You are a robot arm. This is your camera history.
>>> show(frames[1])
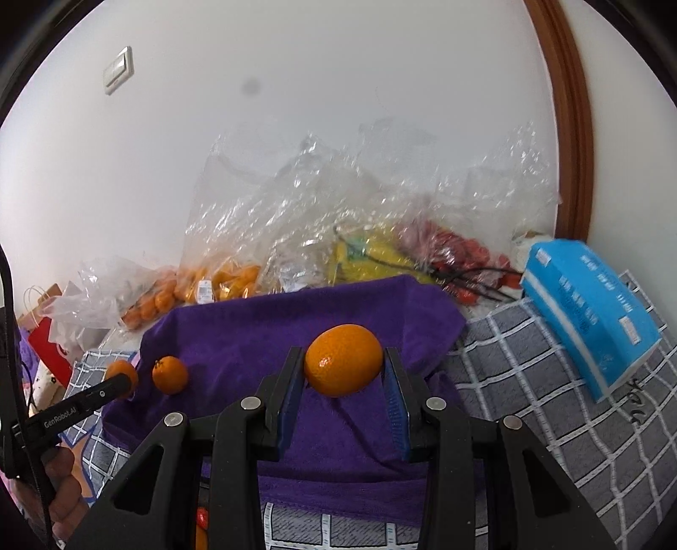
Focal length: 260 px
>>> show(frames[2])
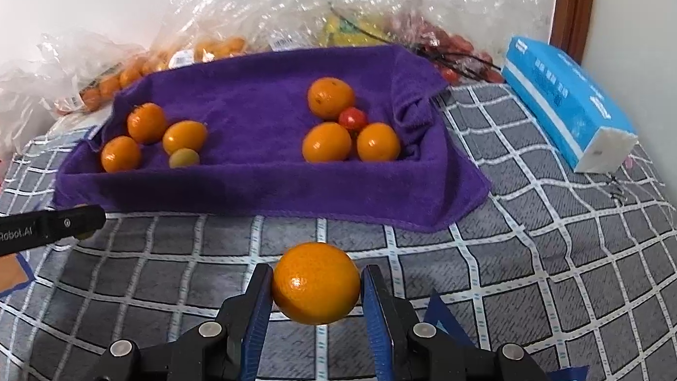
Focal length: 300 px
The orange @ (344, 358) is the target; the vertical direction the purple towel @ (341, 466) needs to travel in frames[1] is up.
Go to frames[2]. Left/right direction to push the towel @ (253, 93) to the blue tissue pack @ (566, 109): right.
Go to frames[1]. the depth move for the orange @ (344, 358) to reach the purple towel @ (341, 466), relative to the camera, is farther
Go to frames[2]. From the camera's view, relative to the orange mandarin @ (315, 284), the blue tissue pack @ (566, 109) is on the right.
